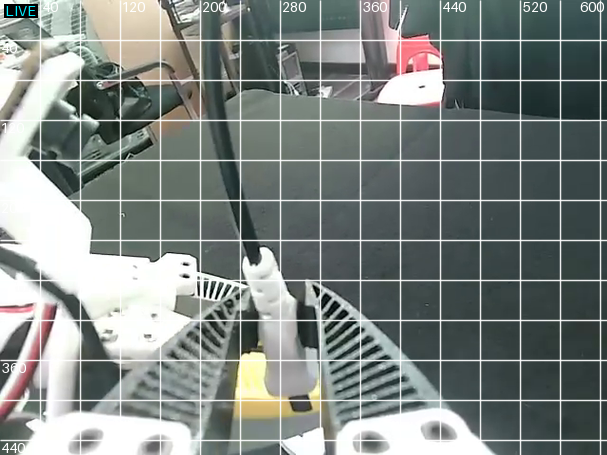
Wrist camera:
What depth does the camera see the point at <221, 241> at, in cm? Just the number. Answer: 37.8
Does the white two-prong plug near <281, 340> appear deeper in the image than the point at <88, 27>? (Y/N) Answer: N.
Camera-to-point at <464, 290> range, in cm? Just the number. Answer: 27.9
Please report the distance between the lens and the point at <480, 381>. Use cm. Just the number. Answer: 23.7
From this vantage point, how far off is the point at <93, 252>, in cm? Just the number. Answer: 41.7
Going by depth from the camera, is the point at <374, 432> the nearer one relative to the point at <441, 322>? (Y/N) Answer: Y.
